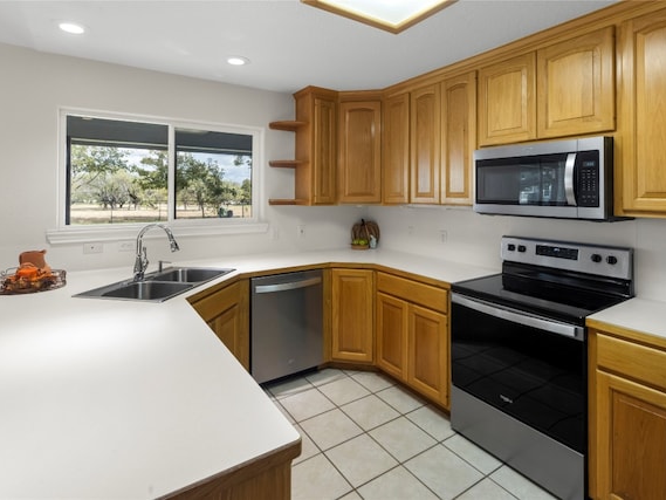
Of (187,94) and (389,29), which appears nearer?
(389,29)

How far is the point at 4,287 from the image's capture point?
1999 millimetres

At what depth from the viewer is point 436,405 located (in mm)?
2573

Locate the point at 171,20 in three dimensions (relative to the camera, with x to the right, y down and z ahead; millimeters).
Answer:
(-841, -1194, 1992)

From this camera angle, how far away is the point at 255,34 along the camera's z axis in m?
2.14

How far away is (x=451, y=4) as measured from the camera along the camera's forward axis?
70.2 inches

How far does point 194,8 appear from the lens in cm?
187

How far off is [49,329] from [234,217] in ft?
6.31

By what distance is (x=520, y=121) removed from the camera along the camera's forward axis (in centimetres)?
220

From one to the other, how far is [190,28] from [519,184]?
2015mm

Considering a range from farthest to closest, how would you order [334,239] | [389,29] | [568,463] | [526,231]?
1. [334,239]
2. [526,231]
3. [389,29]
4. [568,463]

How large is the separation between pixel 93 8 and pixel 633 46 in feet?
8.40

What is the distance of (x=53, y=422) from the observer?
830mm

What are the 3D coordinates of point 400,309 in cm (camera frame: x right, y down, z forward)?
(48, 42, 271)

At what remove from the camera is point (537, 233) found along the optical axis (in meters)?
2.41

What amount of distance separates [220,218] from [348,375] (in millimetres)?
1658

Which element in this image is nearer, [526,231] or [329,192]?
[526,231]

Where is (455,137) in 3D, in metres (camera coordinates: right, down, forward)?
(0.84, -0.76, 2.60)

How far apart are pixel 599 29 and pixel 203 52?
2.19 m

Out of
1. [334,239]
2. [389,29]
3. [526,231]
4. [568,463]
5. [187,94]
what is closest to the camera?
[568,463]

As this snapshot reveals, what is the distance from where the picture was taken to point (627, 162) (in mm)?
1783

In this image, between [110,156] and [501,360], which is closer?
[501,360]

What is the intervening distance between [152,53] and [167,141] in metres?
0.66
